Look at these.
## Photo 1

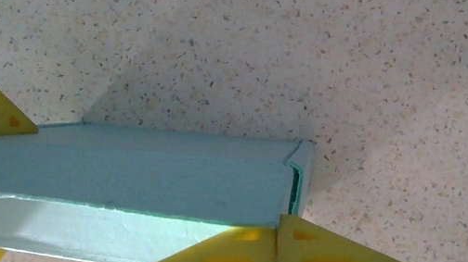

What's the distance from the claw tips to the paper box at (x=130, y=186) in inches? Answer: ~1.6 inches.
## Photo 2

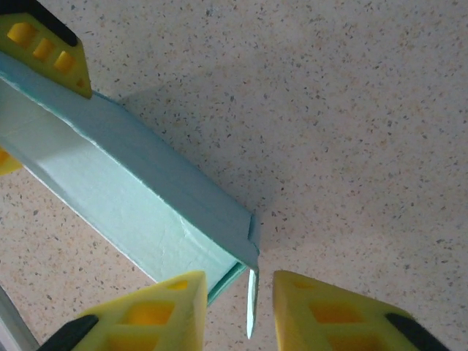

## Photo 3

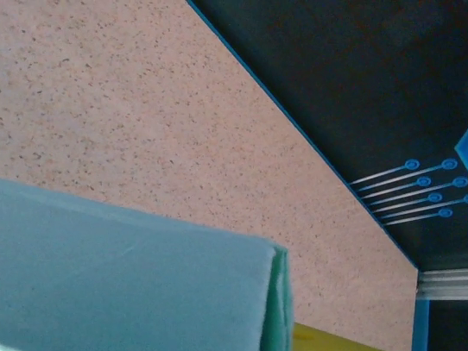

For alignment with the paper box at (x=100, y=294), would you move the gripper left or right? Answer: Left.
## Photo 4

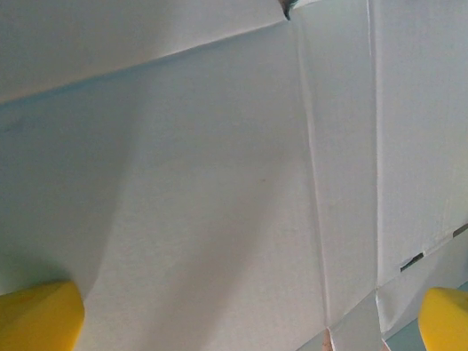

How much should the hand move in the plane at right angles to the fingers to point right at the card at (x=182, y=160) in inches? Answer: 0.8 inches left, 1.2 inches up.
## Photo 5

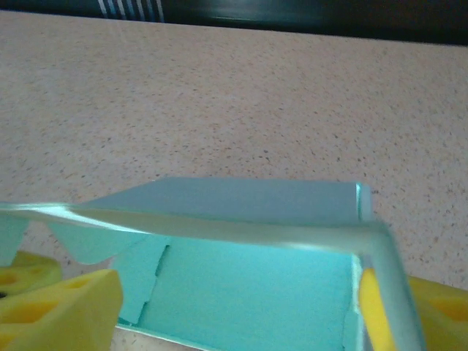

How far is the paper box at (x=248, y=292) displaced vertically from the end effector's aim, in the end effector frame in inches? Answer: 3.2 inches down.
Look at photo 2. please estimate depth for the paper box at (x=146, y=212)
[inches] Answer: ~5.5 inches.
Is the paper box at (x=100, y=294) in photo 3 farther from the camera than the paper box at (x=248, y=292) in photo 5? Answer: No.
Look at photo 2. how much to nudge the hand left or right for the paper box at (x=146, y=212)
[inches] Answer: 1.8 inches left.
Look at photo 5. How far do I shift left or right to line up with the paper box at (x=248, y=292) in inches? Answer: 0.3 inches right.
